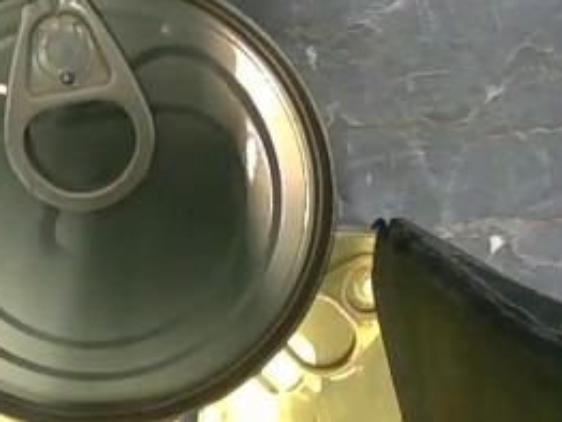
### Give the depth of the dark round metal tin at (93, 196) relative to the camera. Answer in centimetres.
Around 12.6 centimetres

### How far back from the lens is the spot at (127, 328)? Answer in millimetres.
Around 134 millimetres

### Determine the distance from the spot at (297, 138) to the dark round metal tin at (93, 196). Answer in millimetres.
Around 33 millimetres

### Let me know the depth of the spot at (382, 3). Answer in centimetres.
Around 23.4 centimetres

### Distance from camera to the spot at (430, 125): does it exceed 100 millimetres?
Yes

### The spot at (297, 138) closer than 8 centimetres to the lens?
No

